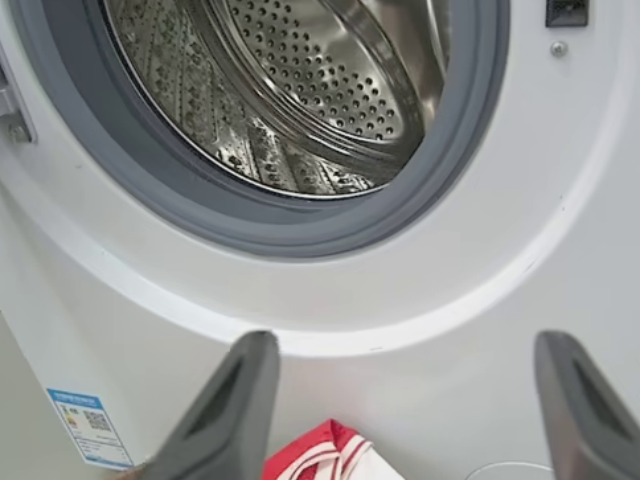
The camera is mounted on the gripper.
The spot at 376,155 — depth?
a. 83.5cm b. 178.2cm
a
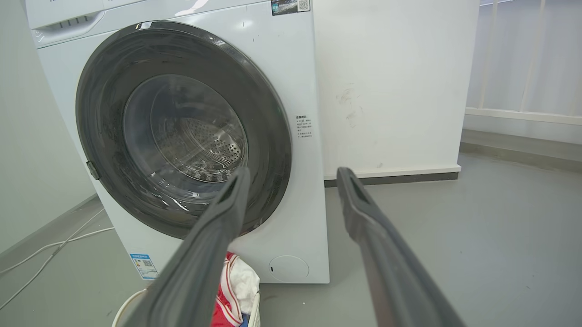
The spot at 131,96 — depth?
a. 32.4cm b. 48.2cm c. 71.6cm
b
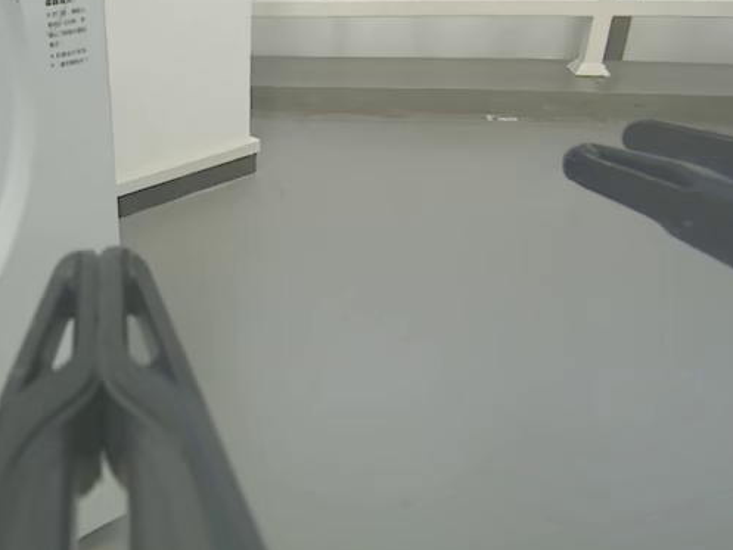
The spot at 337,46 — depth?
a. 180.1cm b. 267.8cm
a
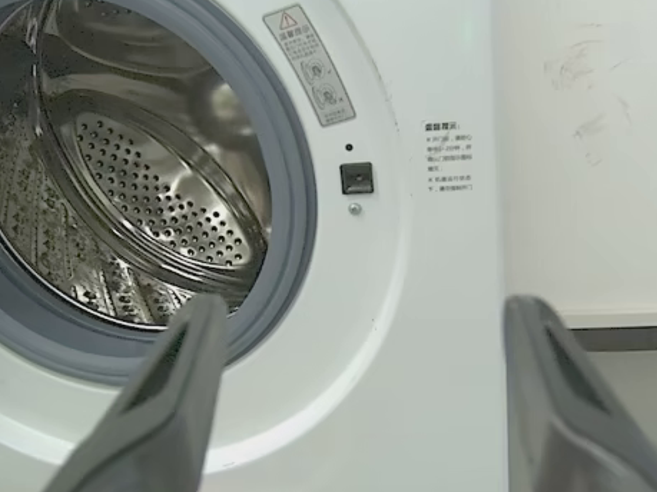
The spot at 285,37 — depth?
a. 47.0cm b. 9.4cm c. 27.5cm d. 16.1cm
a
